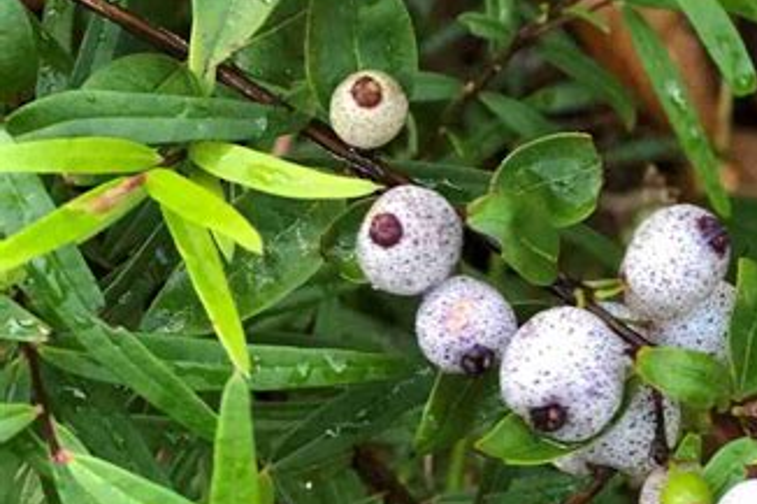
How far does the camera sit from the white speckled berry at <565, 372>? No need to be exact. 0.20 m
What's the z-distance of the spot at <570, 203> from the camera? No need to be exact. 0.22 m
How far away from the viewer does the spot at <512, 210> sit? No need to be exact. 0.21 m
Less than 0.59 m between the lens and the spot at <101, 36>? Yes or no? yes
